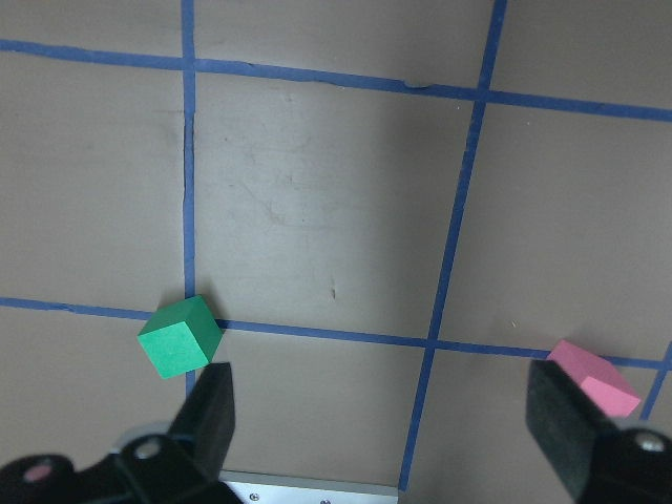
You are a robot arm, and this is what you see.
Tell me which of the spot at pixel (331, 24) and the spot at pixel (638, 474) sits nearer to the lens. Use a full sentence. Between the spot at pixel (638, 474) and the spot at pixel (331, 24), the nearer to the camera turns out to be the spot at pixel (638, 474).
If you measured straight from the spot at pixel (299, 101) to the spot at pixel (638, 474) with a ruler, what would you get? Use a full sentence. As the crow flies, the spot at pixel (299, 101) to the spot at pixel (638, 474) is 36.6 cm.
Is the camera closer to the spot at pixel (132, 334) than to the spot at pixel (299, 101)? no
Let me know the depth of the spot at pixel (89, 364). Use a full sentence. The estimated depth of the spot at pixel (89, 364) from the camera is 50.1 cm.
how far away is the spot at pixel (504, 145) from the camera in this shot
Use a full sentence. In camera coordinates, the spot at pixel (504, 145) has a depth of 41.5 cm.
I'd like to know the distance between the spot at pixel (331, 24) and the spot at pixel (132, 334). Use a full sentence. In the real scene, the spot at pixel (331, 24) and the spot at pixel (132, 334) are separated by 34.4 cm, point to point.
